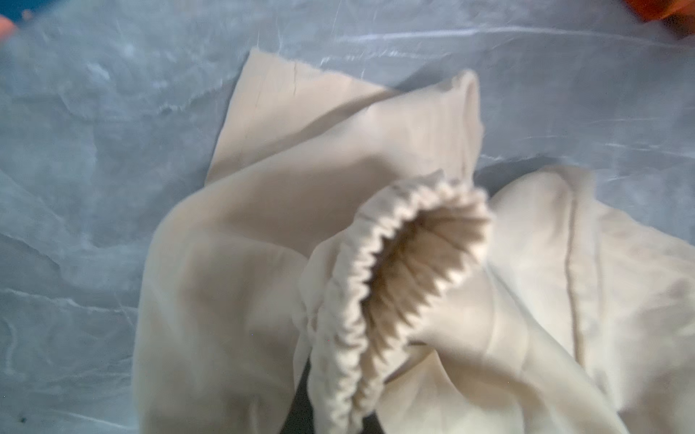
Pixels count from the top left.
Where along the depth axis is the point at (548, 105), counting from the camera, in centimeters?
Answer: It's about 20.4 centimeters away.
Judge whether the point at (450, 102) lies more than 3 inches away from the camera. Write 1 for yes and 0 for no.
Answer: 1
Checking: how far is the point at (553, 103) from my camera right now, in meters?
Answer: 0.204 meters from the camera.
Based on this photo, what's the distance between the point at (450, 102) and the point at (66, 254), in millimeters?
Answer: Estimated: 309 millimeters.
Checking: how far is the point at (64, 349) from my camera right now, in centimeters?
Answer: Its depth is about 18.5 centimeters.
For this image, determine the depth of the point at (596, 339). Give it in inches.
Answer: 6.1 inches, roughly.
